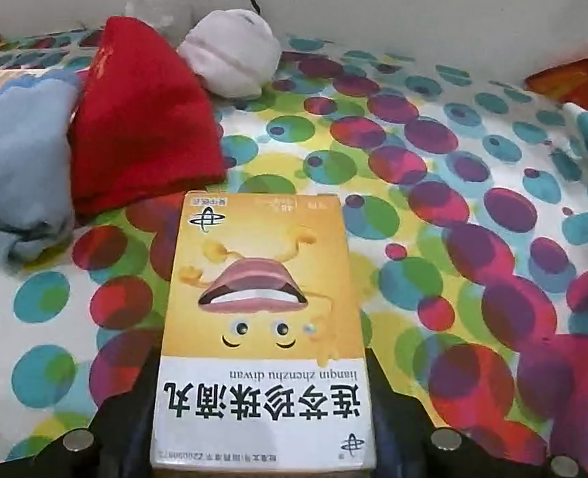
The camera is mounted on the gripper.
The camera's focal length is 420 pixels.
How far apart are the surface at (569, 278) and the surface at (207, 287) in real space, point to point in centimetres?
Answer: 14.6 cm
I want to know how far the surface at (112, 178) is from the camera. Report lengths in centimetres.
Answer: 16.5 cm
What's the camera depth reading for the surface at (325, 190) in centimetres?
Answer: 17.9 cm
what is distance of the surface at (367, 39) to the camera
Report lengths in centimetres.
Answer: 27.2 cm
